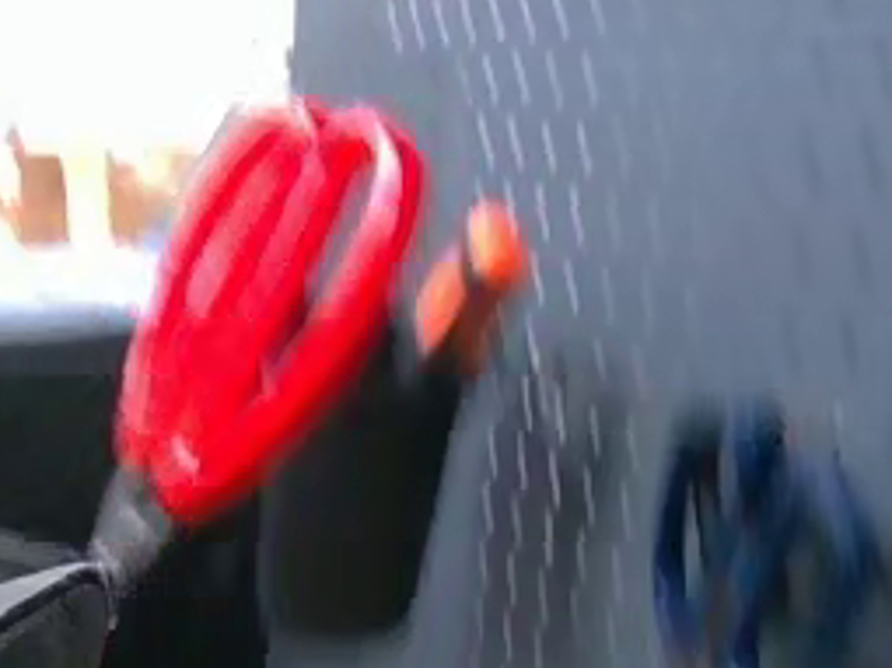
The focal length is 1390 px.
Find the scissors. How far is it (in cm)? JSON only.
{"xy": [243, 347], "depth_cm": 27.0}
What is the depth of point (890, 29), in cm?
33.2
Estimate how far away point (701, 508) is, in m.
0.399
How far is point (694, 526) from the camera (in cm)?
40.2
